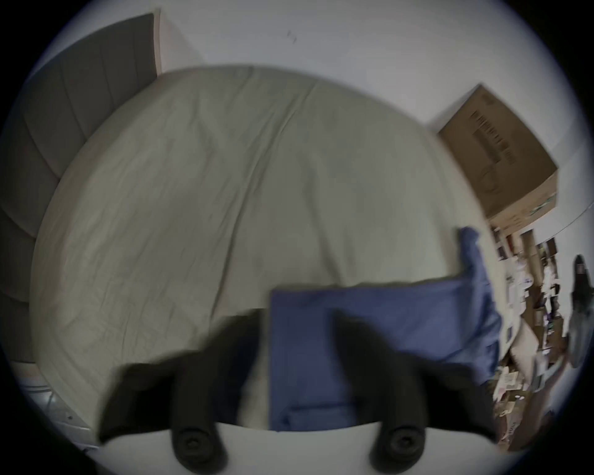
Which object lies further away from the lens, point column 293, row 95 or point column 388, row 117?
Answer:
point column 388, row 117
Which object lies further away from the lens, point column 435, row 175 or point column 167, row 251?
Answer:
point column 435, row 175
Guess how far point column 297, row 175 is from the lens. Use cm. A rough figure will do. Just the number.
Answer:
23
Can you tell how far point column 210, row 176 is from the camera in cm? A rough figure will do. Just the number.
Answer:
20
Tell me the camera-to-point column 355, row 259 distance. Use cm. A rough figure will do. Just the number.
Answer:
20
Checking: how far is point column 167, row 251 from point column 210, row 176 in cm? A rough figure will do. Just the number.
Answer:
11
